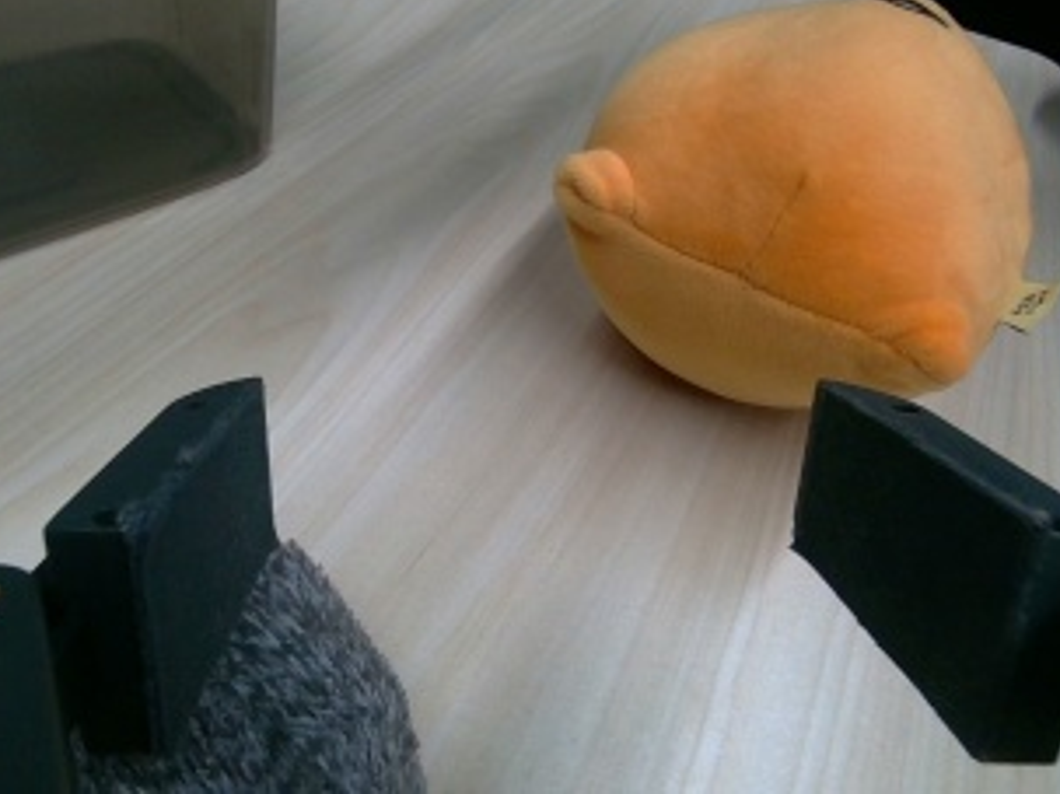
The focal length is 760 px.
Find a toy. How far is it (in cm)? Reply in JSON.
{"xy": [795, 183], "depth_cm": 18.0}
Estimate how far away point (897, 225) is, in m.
0.177
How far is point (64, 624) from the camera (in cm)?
6.5
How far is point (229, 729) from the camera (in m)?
0.144
